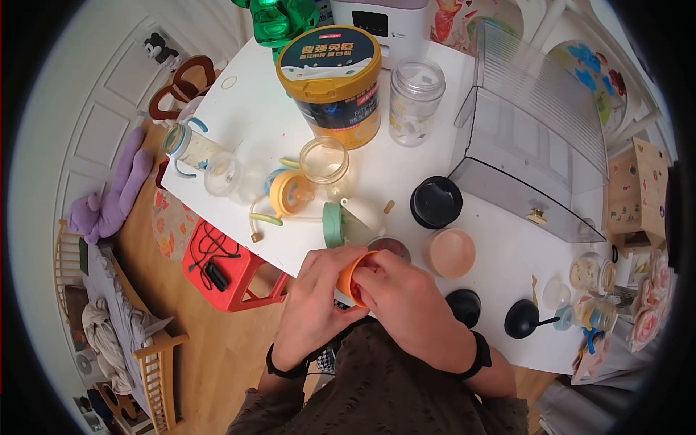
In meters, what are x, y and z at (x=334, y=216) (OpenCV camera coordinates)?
(-0.014, -0.001, 0.289)

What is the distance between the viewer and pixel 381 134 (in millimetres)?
359

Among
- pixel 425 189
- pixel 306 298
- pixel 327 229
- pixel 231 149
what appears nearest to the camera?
pixel 306 298

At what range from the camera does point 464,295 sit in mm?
302

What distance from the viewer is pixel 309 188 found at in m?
0.320

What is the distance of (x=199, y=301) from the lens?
1.132m

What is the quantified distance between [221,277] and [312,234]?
476 millimetres

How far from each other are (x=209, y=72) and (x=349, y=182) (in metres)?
1.122

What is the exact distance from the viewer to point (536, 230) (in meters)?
0.293

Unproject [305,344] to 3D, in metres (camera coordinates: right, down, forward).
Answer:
(-0.044, 0.141, 0.214)

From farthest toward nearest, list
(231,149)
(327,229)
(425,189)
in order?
1. (231,149)
2. (425,189)
3. (327,229)

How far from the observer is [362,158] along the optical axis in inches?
14.15

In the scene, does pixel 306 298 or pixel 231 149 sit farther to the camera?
pixel 231 149

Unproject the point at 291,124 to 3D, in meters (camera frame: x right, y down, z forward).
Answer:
(-0.102, -0.176, 0.388)

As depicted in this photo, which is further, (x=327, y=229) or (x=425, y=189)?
(x=425, y=189)

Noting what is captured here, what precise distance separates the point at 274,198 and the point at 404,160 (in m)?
0.215

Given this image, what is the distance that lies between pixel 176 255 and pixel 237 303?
0.990m

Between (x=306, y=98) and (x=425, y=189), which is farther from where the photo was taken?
(x=425, y=189)

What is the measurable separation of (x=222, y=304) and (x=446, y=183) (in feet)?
2.479

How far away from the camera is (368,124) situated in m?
0.315

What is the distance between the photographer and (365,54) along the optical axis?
20.1cm

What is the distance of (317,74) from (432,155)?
0.235 m

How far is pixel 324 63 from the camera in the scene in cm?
20.6
